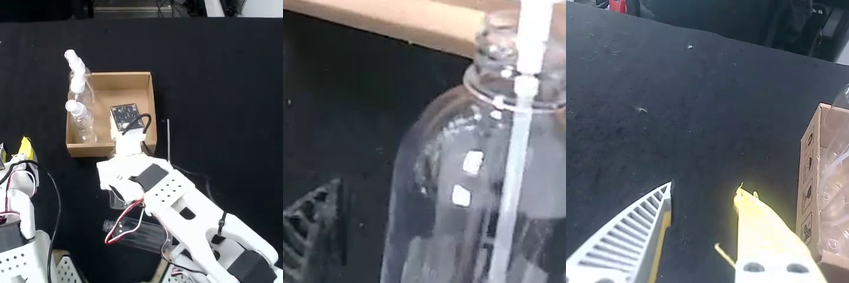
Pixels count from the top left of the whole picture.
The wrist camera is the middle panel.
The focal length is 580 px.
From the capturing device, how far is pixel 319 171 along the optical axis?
0.596ft

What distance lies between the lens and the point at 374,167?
6.99 inches

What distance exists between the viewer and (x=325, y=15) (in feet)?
0.504

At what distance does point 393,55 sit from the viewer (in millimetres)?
175

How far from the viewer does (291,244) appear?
109 mm

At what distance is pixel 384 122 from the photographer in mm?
177

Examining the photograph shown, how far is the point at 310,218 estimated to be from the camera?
0.115m

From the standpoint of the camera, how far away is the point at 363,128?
0.178m

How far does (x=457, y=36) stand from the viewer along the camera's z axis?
116 mm
